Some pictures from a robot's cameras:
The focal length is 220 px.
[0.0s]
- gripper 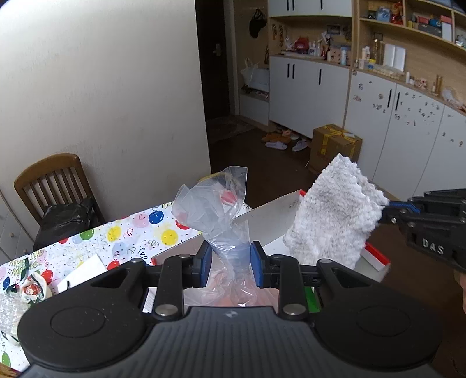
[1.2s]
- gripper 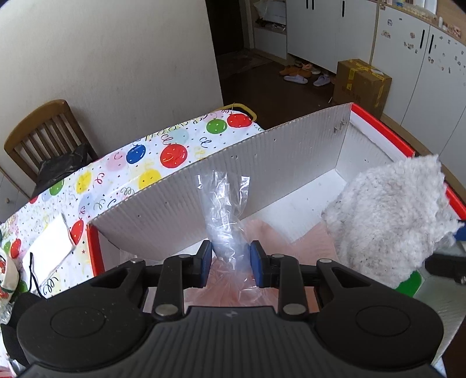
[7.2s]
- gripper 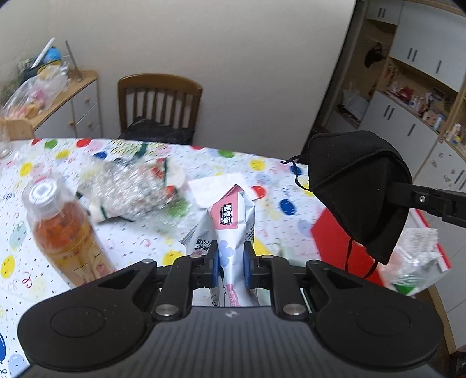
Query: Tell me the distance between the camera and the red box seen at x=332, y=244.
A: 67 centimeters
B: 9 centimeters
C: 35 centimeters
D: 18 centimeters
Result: C
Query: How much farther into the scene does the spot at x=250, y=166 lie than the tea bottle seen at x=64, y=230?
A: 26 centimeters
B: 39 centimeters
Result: B
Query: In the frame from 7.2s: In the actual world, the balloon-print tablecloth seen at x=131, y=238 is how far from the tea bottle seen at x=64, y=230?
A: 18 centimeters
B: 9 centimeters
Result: A
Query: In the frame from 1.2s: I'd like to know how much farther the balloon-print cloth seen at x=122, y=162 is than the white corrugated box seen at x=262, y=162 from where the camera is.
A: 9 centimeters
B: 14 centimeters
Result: B
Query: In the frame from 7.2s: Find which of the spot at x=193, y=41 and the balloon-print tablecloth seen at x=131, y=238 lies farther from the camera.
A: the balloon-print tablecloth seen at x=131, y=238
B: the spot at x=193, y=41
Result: B
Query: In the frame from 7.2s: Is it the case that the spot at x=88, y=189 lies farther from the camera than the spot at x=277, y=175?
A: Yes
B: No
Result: B
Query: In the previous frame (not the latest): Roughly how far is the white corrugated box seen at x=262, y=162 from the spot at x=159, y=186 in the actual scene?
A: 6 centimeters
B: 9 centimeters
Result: B
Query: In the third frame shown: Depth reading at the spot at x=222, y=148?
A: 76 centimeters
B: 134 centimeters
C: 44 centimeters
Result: B
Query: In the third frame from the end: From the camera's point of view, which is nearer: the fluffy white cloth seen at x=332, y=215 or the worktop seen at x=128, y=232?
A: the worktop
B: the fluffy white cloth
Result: B
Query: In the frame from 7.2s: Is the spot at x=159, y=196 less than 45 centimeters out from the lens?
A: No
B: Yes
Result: B
